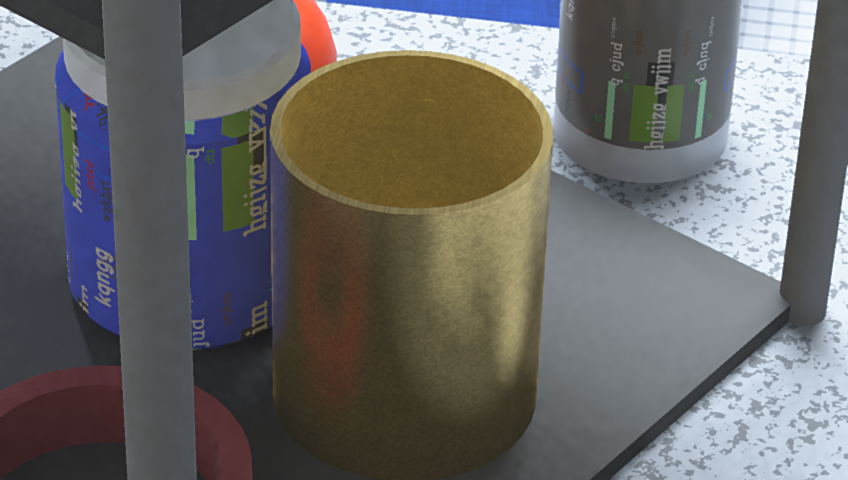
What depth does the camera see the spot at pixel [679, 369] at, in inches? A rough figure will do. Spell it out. thirty-seven inches
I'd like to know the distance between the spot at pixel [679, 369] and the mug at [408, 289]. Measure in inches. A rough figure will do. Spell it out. five inches
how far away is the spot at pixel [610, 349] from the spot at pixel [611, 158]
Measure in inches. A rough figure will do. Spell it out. four inches
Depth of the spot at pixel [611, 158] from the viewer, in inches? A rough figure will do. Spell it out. forty inches
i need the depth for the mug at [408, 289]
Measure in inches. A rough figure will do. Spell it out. thirty-three inches
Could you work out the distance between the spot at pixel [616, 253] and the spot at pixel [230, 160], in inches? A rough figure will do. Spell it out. six inches
